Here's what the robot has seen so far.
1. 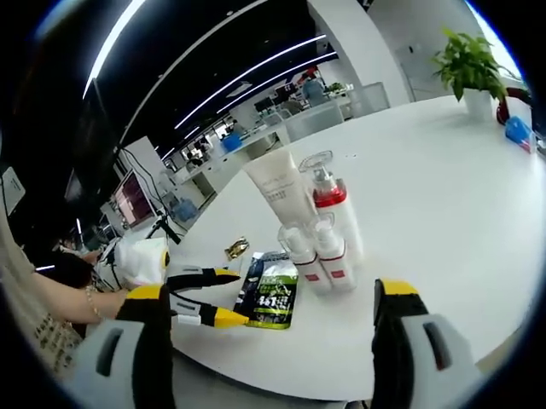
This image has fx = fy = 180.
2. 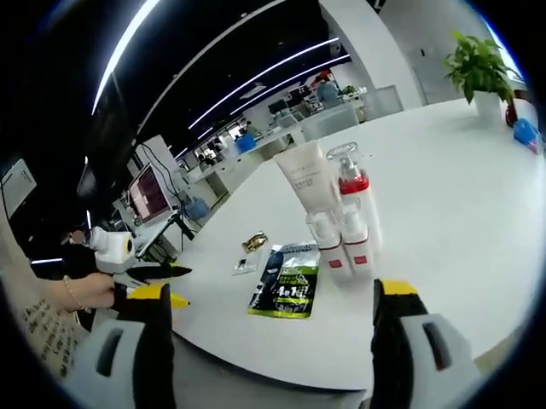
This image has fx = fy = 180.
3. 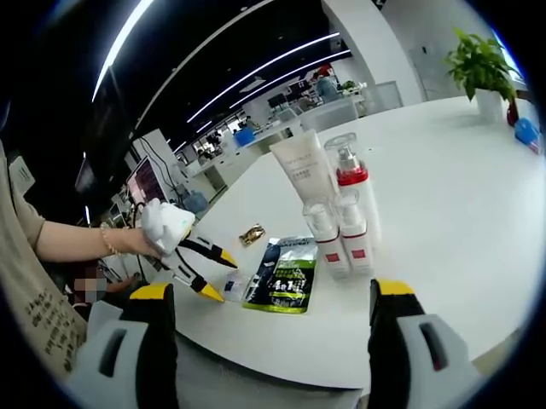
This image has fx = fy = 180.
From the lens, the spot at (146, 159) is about 22.9 in away.
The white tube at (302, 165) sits 8.1 in from the camera.
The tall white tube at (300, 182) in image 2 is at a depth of 8.6 in.
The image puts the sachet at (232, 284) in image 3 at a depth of 12.4 in.
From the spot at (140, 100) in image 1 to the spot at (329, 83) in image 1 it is 187.8 in.
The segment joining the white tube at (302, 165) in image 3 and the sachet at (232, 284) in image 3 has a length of 10.1 in.
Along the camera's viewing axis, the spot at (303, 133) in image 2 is 49.3 in out.
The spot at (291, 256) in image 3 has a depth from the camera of 11.8 in.
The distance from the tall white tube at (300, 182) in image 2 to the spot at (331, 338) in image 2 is 7.8 in.
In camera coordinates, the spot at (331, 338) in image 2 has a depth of 6.3 in.
